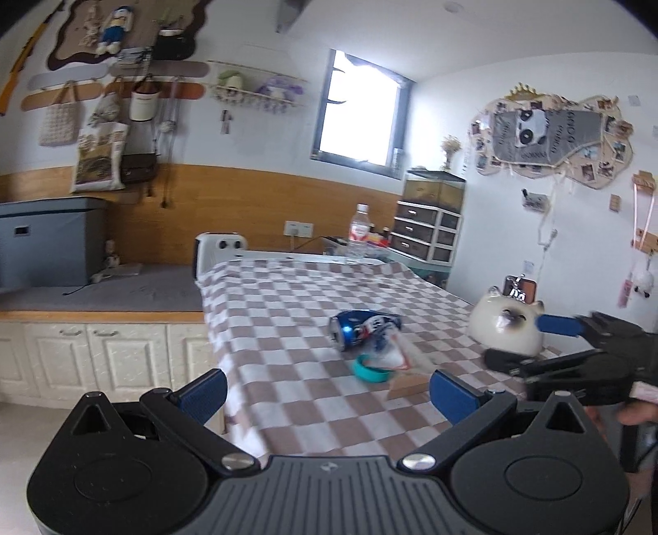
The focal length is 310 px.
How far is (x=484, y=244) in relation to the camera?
139.6 centimetres

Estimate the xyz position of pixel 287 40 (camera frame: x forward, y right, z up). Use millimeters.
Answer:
(1305, -237, 1518)

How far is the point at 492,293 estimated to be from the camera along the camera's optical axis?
1.879ft

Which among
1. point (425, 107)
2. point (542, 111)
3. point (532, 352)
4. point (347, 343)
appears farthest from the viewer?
point (425, 107)

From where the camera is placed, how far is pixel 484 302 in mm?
582

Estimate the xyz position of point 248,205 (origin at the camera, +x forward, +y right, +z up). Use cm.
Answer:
(158.8, -43.6, 52.4)

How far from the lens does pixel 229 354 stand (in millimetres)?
403

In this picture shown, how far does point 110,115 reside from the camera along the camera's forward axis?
3.348ft

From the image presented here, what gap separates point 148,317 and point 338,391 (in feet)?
3.044

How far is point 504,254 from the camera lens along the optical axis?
1281 millimetres

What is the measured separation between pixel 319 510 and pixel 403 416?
308 millimetres

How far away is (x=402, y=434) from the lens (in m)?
0.296

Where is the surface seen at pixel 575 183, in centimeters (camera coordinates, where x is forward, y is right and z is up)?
(89.5, 102.6, 48.6)

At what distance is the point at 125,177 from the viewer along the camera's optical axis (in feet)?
3.874

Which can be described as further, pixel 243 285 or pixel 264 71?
pixel 264 71

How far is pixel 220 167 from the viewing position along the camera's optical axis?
1.453 meters

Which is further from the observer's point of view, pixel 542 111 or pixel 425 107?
pixel 425 107

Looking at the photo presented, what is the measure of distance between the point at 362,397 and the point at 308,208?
153.6 centimetres

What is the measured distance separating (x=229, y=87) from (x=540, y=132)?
1.530 meters

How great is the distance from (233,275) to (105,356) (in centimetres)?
76.3

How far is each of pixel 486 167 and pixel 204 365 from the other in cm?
164.5

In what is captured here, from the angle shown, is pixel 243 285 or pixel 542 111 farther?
pixel 542 111

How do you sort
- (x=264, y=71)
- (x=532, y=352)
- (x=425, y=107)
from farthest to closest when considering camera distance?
(x=425, y=107), (x=264, y=71), (x=532, y=352)
